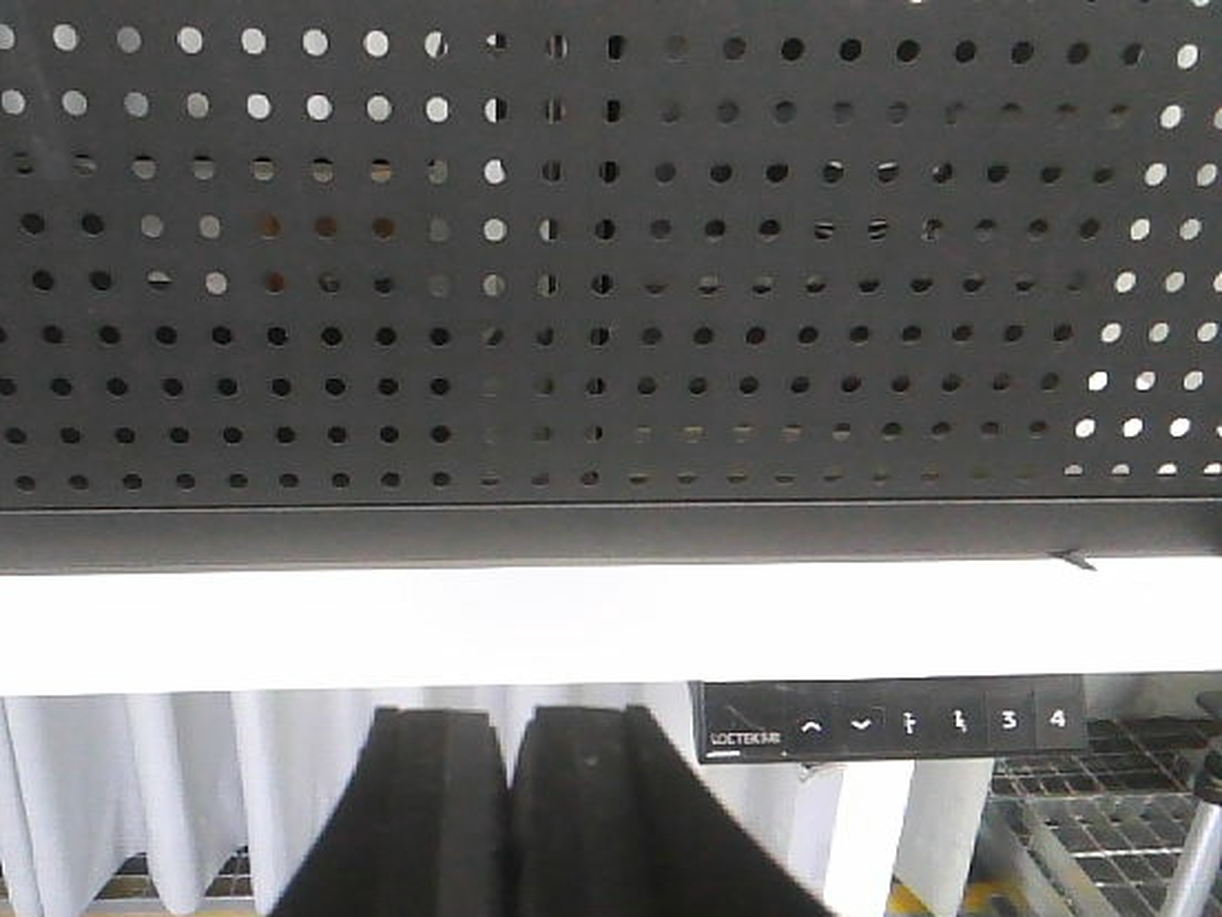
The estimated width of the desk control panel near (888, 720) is 3 centimeters.
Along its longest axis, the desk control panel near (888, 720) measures 14 centimeters.
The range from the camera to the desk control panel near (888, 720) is 36 centimeters.
